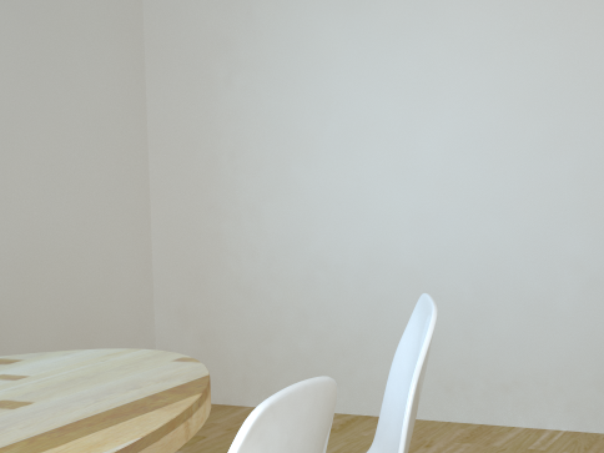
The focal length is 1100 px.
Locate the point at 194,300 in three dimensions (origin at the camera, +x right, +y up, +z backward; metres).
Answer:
(-0.54, -0.37, -5.63)

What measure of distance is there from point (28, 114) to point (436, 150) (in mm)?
1822

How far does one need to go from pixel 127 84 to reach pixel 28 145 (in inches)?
30.7

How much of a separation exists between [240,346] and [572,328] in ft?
5.50

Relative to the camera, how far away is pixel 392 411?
101 inches

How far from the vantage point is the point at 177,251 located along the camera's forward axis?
5655mm

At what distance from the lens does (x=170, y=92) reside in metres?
5.61

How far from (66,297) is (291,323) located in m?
1.05

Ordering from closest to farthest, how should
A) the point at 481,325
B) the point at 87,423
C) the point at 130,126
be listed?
the point at 87,423, the point at 481,325, the point at 130,126

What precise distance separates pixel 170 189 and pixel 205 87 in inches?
21.7

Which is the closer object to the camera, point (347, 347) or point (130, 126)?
point (347, 347)

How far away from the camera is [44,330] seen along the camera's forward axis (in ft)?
16.6

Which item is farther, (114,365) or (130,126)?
(130,126)

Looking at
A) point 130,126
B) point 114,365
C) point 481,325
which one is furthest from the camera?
point 130,126

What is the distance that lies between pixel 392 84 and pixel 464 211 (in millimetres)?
672

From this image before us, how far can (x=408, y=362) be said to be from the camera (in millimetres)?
2521

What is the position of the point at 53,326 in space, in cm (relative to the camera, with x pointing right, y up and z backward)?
(-112, -44, -510)

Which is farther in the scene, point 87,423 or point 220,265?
point 220,265

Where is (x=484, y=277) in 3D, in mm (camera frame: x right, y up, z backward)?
(807, -225, -4866)

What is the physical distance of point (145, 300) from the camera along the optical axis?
569cm

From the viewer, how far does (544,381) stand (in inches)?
188

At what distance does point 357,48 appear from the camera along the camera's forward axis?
508 centimetres

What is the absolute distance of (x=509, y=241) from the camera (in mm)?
4794
